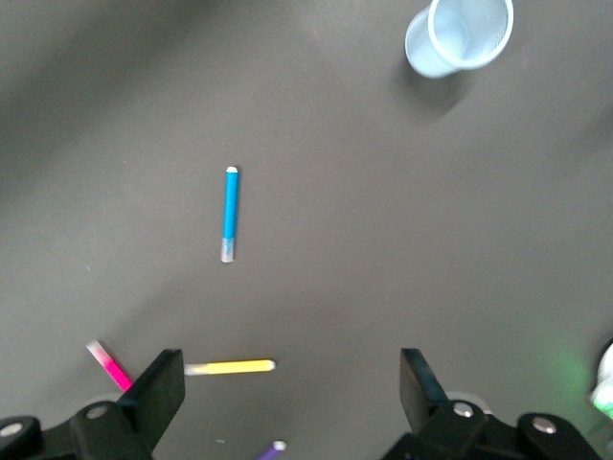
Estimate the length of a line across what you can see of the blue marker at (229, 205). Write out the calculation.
Real size ≈ 13.4 cm
Opposite edges: (226, 262), (232, 167)
Apparent size = √((232 - 226)² + (262 - 167)²) = 95 px
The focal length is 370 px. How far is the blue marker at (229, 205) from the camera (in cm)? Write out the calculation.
Depth = focal length × real size / apparent size = 370 × 13.4 / 95 = 52.2 cm
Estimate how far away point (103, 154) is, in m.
0.50
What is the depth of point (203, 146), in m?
0.50
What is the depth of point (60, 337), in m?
0.56
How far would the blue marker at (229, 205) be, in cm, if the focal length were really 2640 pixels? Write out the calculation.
Depth = focal length × real size / apparent size = 2640 × 13.4 / 95 = 372.4 cm
